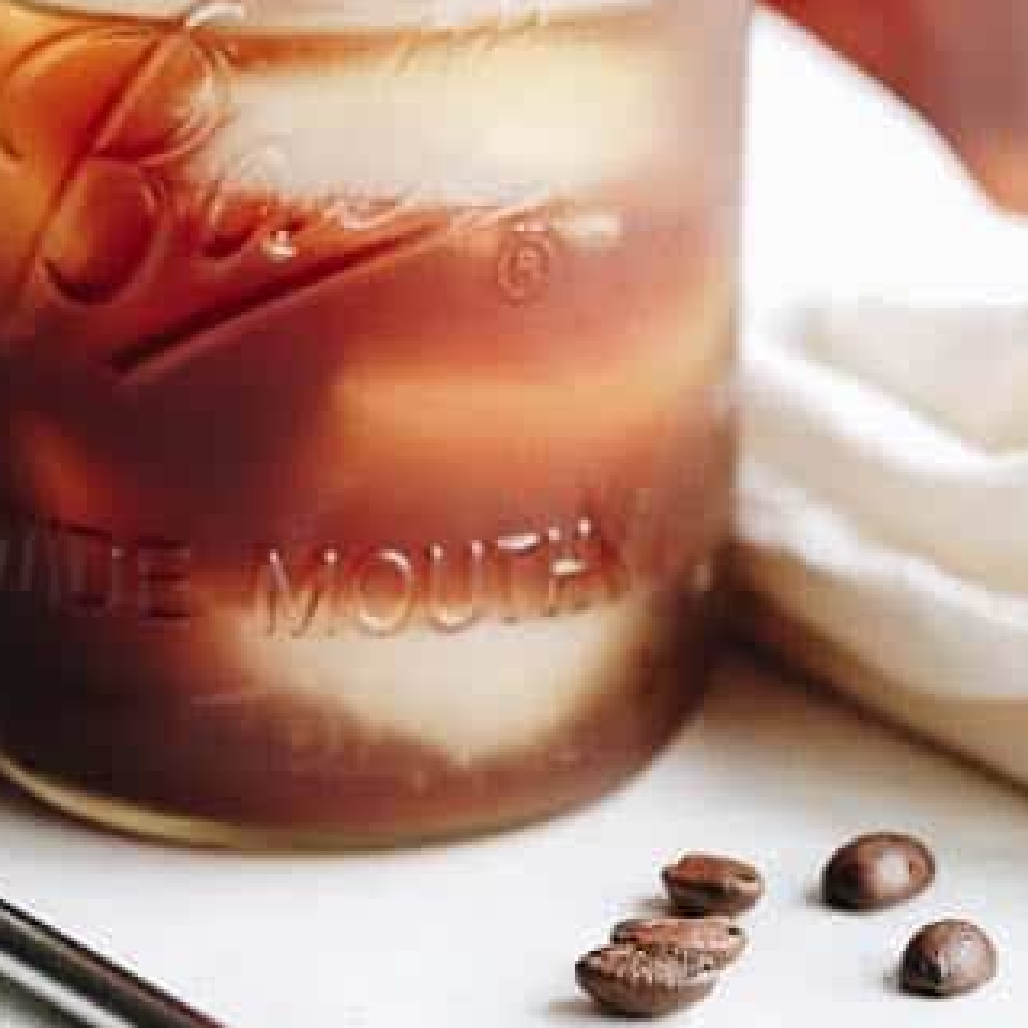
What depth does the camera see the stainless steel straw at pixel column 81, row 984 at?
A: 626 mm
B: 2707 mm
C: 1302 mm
A
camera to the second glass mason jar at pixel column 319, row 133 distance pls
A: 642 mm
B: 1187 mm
A
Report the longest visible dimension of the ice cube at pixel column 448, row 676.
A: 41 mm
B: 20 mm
A
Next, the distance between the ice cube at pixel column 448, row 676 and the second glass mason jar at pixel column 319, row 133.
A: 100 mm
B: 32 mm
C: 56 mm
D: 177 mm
C
